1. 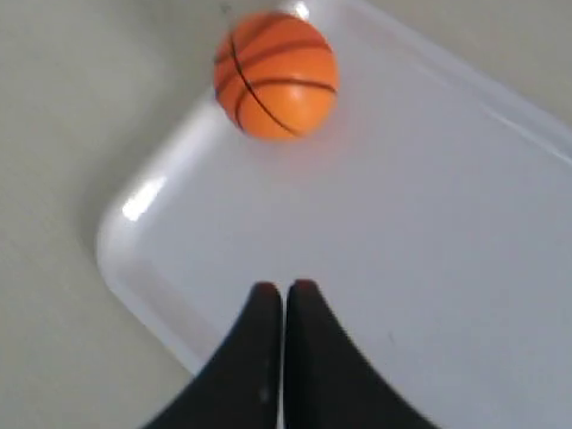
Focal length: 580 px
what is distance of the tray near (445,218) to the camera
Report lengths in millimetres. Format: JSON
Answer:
{"value_mm": 280}
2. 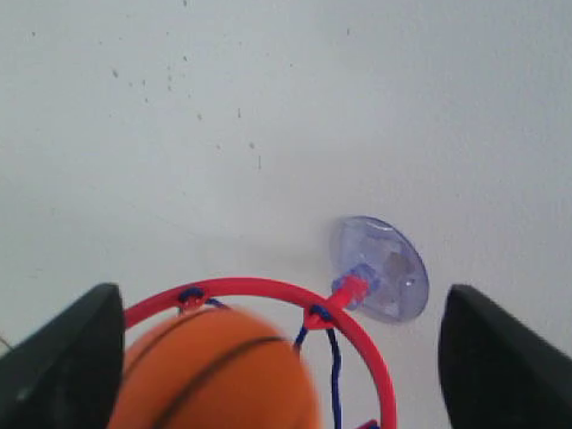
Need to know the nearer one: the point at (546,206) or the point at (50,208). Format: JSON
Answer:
{"value": "point at (546,206)"}
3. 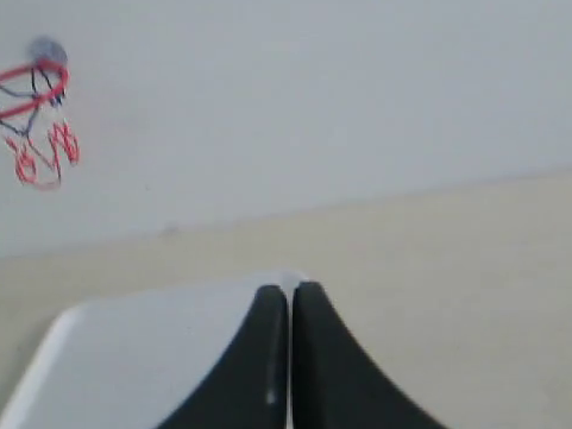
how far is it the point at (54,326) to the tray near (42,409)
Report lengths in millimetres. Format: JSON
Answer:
{"value_mm": 100}
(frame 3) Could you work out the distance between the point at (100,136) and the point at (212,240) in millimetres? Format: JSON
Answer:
{"value_mm": 175}
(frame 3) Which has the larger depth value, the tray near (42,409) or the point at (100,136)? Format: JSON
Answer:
{"value": "point at (100,136)"}
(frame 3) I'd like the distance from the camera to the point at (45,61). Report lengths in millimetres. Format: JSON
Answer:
{"value_mm": 614}
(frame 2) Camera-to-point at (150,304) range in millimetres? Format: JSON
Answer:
{"value_mm": 215}
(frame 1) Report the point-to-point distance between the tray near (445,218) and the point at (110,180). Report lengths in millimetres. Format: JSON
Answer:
{"value_mm": 172}
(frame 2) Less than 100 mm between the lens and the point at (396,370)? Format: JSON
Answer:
{"value": false}
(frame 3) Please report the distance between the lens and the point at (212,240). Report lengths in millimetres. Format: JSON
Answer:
{"value_mm": 699}
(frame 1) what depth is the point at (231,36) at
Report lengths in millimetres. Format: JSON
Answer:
{"value_mm": 262}
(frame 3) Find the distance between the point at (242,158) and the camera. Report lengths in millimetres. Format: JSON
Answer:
{"value_mm": 669}
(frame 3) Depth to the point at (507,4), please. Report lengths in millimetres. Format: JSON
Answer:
{"value_mm": 574}
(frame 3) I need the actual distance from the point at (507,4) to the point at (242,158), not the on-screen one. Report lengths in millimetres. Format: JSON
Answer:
{"value_mm": 322}
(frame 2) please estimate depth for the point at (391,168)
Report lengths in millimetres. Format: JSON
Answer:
{"value_mm": 192}
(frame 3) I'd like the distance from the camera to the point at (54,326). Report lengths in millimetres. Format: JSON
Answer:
{"value_mm": 592}
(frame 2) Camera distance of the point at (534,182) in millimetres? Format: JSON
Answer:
{"value_mm": 162}
